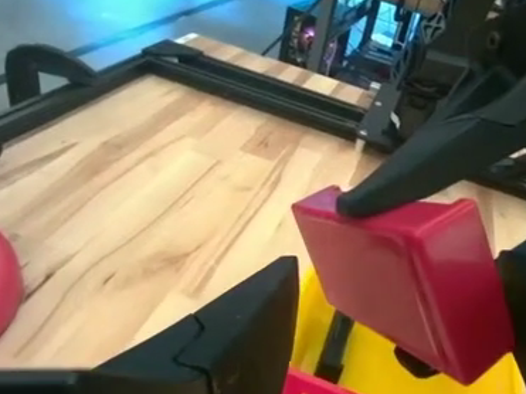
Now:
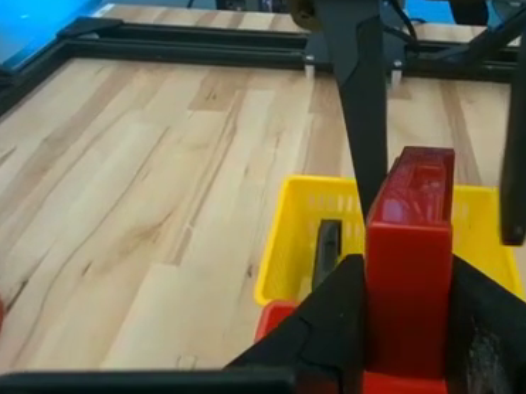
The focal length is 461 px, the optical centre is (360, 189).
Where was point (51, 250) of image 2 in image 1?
[82, 250]
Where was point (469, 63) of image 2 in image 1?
[509, 177]
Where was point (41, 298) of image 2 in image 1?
[61, 295]
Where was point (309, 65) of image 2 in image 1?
[361, 140]
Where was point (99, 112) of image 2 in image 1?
[160, 130]
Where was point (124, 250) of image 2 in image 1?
[148, 269]
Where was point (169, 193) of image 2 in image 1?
[203, 225]
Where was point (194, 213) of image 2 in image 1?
[222, 251]
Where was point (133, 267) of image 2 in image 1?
[153, 288]
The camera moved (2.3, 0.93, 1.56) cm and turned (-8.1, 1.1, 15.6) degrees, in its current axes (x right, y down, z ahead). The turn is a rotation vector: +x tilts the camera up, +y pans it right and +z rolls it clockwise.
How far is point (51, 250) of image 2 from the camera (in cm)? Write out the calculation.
Same point in image 1: (82, 250)
Lens distortion: small
Without the rotation = (82, 250) rotated by (8.1, -1.1, -15.6) degrees = (93, 258)
Parallax in x = 93 - 51 = 42 px
Pixels from centre = 93 - 360 = -267 px
Depth = (focal length * move right - pixels from centre * move ahead) / parallax = (461 * 2.3 - (-267) * 1.56) / 42 = (1060.3 - (-416.52)) / 42 = 1476.82 / 42 = 35.2 cm
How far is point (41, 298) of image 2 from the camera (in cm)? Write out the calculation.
Same point in image 1: (61, 295)
Lens distortion: small
Without the rotation = (61, 295) rotated by (8.1, -1.1, -15.6) degrees = (89, 305)
Parallax in x = 89 - 41 = 48 px
Pixels from centre = 89 - 360 = -271 px
Depth = (focal length * move right - pixels from centre * move ahead) / parallax = (461 * 2.3 - (-271) * 1.56) / 48 = (1060.3 - (-422.76)) / 48 = 1483.06 / 48 = 30.9 cm
